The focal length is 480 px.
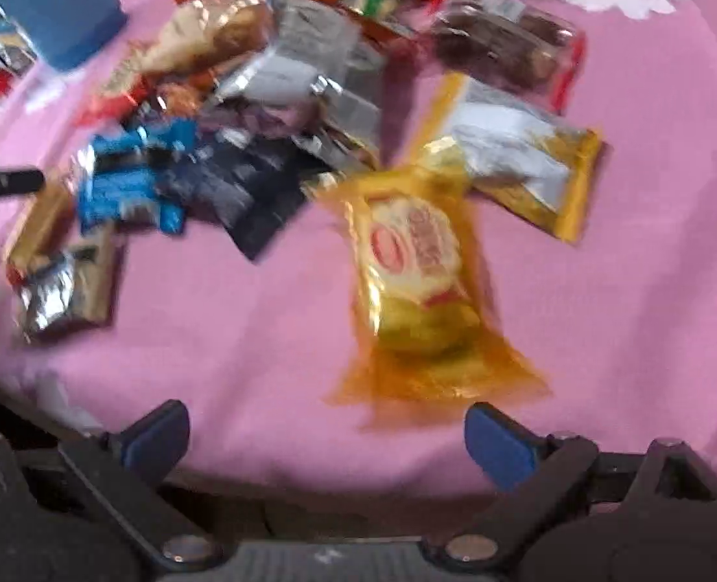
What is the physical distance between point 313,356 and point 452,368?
0.204 feet

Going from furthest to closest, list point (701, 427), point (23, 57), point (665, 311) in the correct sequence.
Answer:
point (23, 57)
point (665, 311)
point (701, 427)

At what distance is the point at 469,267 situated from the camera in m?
0.17

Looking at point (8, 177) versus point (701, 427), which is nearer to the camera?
point (701, 427)

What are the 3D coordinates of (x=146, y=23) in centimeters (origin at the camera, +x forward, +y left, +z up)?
(46.3, 24.3, 31.4)

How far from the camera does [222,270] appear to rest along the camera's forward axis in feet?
0.79

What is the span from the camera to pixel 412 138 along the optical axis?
24.6cm

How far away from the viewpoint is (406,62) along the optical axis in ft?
0.92

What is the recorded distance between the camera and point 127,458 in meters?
0.09

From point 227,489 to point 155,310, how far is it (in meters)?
0.10

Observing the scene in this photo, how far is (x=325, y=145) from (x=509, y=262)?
0.10 m

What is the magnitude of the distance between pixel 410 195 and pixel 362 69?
91 millimetres

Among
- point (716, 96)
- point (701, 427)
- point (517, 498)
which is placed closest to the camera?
point (517, 498)

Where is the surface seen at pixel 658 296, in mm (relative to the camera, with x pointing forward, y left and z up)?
(171, -123, -2)

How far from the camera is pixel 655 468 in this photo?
0.237ft

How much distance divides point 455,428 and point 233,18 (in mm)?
285

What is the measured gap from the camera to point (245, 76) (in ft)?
0.70

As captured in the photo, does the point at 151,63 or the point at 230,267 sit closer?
the point at 230,267

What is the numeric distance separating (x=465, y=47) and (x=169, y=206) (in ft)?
0.63

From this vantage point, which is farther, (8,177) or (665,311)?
(8,177)

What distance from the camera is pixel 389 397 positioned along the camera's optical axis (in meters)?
0.18

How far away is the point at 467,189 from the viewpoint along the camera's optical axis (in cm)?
21.8

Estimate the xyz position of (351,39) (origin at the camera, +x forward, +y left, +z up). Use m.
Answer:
(0.231, 0.003, 0.133)
